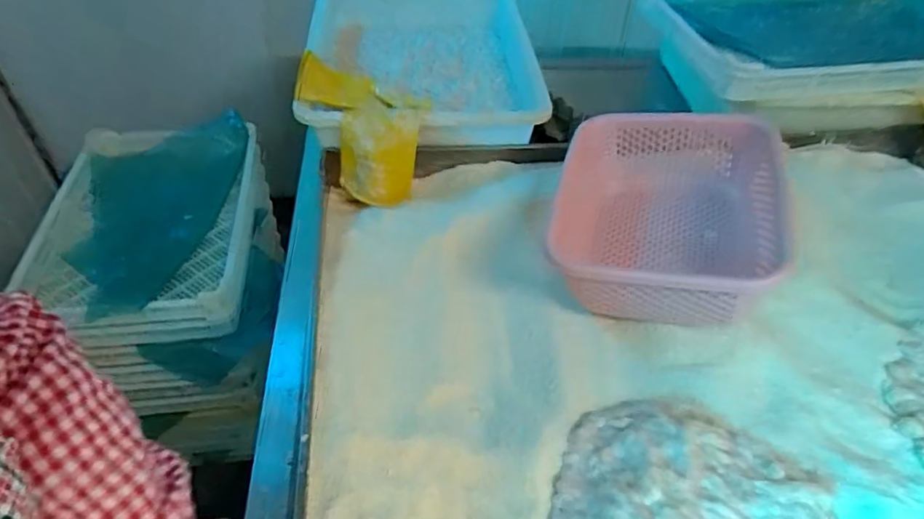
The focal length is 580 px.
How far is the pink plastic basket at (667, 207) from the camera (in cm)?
66.0
